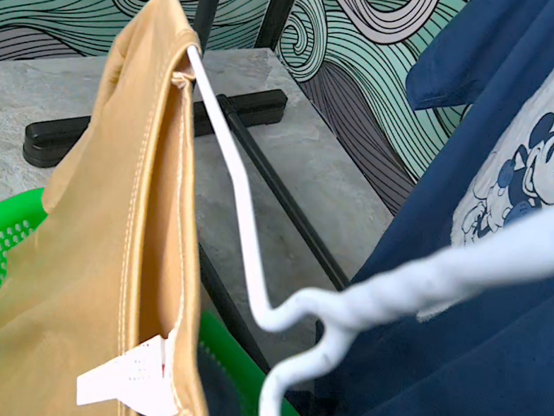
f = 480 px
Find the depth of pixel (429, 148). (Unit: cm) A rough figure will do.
I'd say 71 cm.
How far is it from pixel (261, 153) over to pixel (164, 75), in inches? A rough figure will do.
Close to 22 in.
